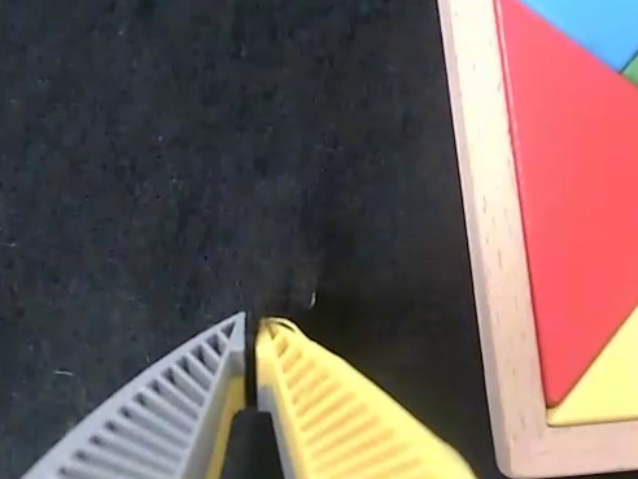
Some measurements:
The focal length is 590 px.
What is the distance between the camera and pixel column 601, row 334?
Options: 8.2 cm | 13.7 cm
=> 13.7 cm
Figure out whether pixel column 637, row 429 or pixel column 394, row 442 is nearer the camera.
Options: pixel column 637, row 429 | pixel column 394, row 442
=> pixel column 394, row 442
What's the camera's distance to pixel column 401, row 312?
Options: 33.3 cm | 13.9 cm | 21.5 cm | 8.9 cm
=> 13.9 cm
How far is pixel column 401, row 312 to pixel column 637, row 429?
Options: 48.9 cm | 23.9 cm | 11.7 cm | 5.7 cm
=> 5.7 cm
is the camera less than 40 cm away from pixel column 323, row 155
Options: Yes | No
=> Yes
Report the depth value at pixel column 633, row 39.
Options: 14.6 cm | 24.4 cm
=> 14.6 cm
